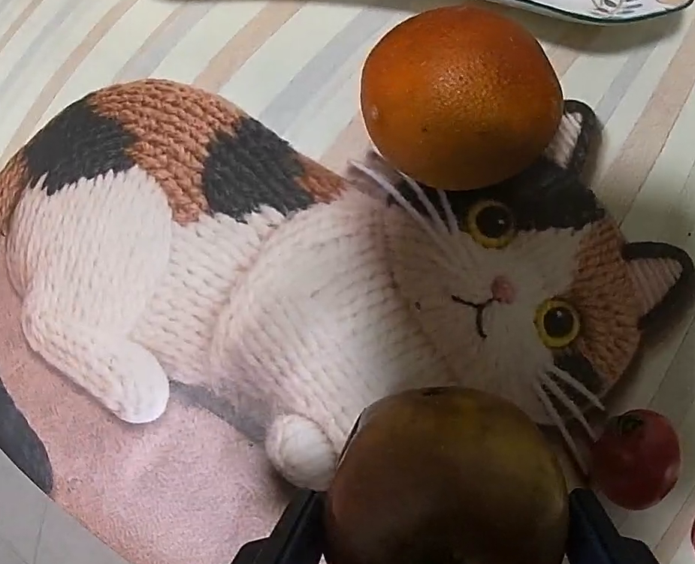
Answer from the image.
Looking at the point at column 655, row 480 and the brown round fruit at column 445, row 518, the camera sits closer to the brown round fruit at column 445, row 518.
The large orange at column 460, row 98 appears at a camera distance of 9.9cm.
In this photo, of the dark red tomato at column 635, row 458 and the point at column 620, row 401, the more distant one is the point at column 620, row 401.
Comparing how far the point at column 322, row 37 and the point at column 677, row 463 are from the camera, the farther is the point at column 322, row 37.
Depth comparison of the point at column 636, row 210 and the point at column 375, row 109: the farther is the point at column 636, row 210.
